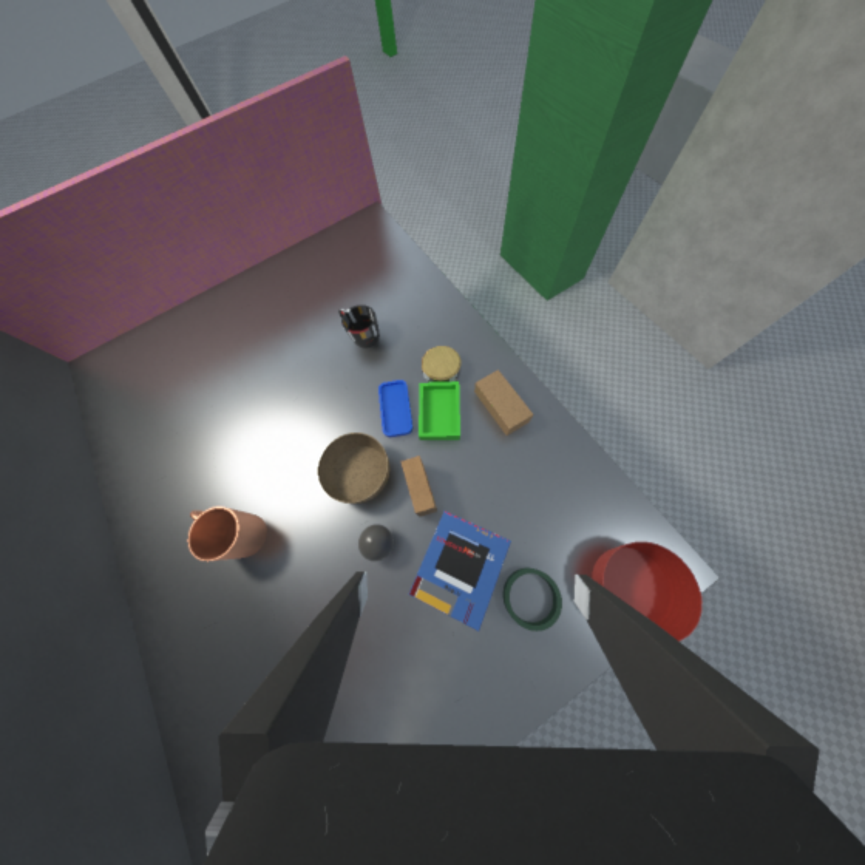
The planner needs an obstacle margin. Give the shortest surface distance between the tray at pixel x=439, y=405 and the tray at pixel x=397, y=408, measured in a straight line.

1.5 cm

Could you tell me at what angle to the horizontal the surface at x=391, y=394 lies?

1 deg

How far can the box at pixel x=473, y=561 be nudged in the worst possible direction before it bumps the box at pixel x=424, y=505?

3.1 cm

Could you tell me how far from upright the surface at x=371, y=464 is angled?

90 deg

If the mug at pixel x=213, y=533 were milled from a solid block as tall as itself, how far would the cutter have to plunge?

8.5 cm

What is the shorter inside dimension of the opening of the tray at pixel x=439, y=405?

6.8 cm

